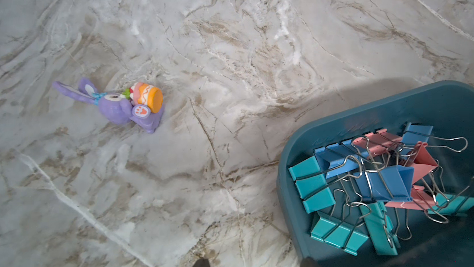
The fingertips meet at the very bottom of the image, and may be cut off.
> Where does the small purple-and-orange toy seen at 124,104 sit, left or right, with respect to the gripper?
left
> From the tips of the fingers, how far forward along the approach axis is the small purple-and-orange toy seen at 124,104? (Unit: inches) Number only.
4.9
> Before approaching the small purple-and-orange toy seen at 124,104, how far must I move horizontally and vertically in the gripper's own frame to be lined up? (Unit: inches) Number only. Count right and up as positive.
(-5.0, 1.8)
